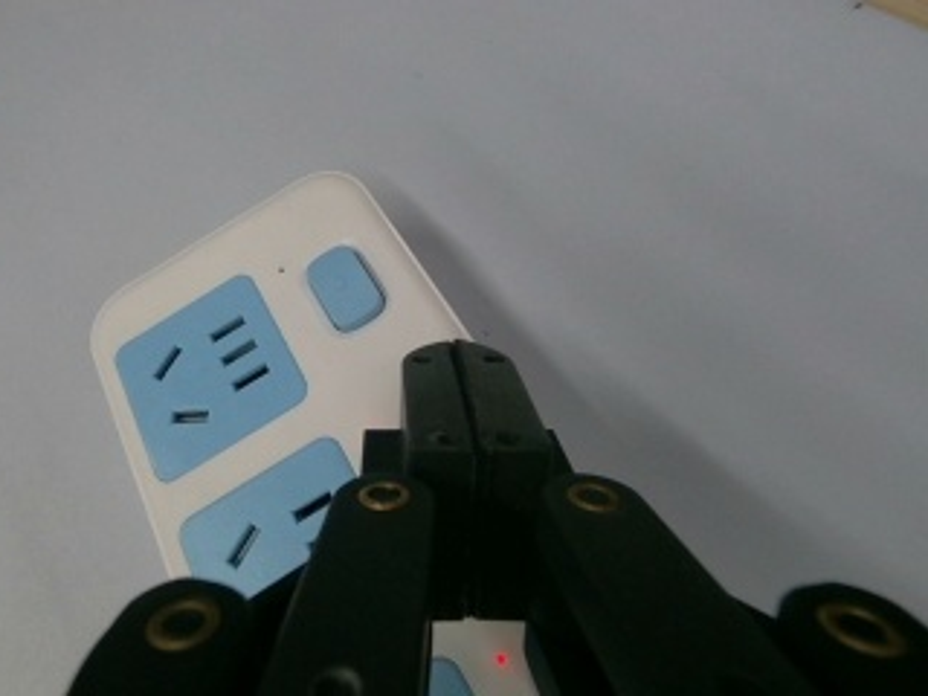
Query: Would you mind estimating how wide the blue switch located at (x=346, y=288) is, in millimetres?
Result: 12 mm
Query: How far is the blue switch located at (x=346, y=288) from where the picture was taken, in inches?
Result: 5.0 in
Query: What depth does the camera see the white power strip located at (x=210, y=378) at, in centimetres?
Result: 12.6 cm
